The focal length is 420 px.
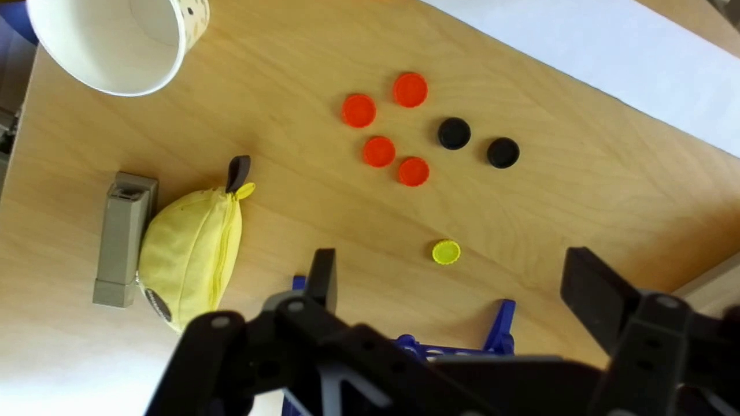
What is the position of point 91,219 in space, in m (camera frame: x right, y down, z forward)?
(-0.296, 0.010, 0.447)

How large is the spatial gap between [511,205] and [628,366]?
1.297ft

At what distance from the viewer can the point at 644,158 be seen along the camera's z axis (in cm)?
44.2

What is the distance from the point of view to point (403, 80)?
394 mm

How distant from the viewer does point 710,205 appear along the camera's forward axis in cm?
47.4

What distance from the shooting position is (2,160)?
40.08 inches

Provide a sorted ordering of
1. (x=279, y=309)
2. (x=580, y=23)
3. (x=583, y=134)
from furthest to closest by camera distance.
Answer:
(x=583, y=134) > (x=580, y=23) > (x=279, y=309)

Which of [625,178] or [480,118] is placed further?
[625,178]

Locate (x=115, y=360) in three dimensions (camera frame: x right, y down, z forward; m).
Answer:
(-0.335, 0.195, 0.553)

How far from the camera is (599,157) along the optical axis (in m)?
0.44

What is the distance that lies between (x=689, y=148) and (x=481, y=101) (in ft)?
0.75

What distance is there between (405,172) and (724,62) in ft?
1.02

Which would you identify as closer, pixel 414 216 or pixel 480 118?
pixel 480 118

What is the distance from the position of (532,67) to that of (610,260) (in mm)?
263

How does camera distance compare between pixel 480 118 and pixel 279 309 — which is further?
pixel 480 118

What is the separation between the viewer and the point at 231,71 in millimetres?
386

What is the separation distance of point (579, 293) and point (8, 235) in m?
0.55

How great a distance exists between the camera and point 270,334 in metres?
0.11

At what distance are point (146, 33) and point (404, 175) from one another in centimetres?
26.6

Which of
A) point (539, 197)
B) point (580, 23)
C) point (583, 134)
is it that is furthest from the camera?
point (539, 197)

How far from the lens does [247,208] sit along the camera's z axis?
1.489 feet

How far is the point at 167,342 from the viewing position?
54.2cm

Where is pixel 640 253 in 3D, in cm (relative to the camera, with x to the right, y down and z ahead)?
(32.0, 5.1, 50.6)
